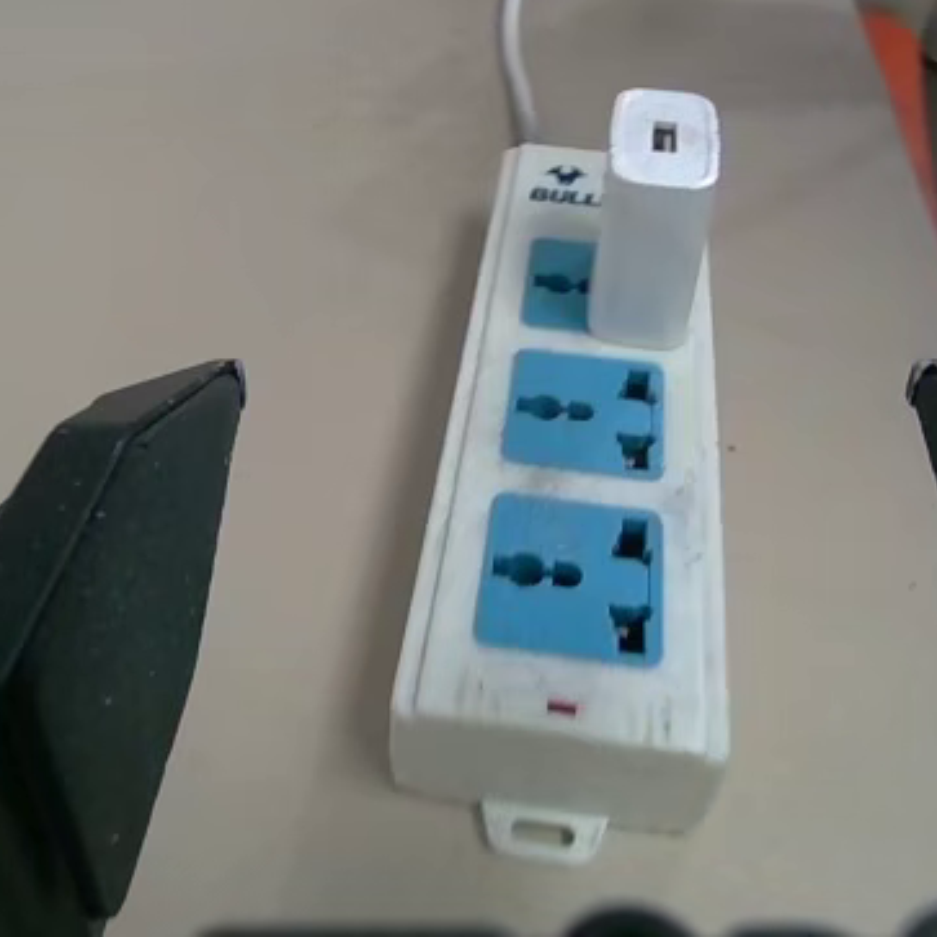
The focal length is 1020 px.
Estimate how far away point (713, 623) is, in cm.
18.4
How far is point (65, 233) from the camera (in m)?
0.30
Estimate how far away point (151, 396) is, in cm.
8.9
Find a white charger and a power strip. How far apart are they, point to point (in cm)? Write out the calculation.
White charger: at (656, 218), depth ~ 20.9 cm
Power strip: at (576, 548), depth ~ 19.3 cm
Difference in the image plane ~ 6.7 cm
Depth difference = 20.9 - 19.3 = 1.6 cm
Straight-line distance = sqrt(difference in the image plane**2 + depth difference**2) = sqrt(6.7**2 + 1.6**2) = 6.9 cm
